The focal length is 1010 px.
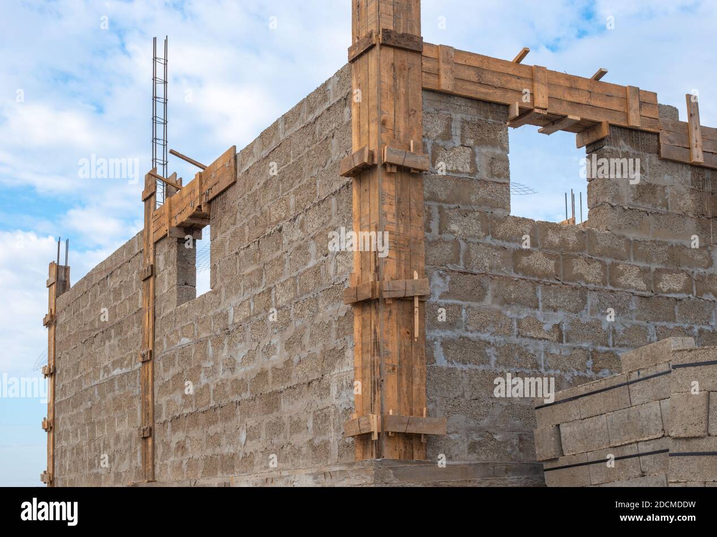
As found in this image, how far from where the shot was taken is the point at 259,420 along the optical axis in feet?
39.1

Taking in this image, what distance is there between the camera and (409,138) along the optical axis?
10305 millimetres

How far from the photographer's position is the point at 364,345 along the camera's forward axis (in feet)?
32.3

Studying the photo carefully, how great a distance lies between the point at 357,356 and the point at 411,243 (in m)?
1.25

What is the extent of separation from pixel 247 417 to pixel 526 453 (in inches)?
139

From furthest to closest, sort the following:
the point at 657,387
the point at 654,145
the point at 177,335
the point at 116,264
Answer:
the point at 116,264, the point at 177,335, the point at 654,145, the point at 657,387

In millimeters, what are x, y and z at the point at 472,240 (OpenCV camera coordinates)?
(1190, -297, 10618)

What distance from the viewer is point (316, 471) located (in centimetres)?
997

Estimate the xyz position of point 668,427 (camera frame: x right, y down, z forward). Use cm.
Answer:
(247, 127, 807)

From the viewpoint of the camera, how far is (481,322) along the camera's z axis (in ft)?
34.3

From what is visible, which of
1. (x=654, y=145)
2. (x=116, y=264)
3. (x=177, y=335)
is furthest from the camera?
(x=116, y=264)

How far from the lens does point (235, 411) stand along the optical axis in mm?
12492

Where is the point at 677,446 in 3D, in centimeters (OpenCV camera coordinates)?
(251, 140, 795)

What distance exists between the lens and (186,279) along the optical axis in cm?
1517

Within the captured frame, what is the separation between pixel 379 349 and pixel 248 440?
3.14 meters

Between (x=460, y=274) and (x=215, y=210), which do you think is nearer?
(x=460, y=274)

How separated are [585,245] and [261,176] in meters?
4.11

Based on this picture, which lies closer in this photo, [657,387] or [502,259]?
[657,387]

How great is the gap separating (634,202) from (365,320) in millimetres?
3858

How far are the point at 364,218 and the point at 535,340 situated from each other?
2.31m

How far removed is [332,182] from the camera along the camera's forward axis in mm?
11008

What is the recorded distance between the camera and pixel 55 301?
70.3ft

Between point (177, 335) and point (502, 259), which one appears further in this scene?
point (177, 335)
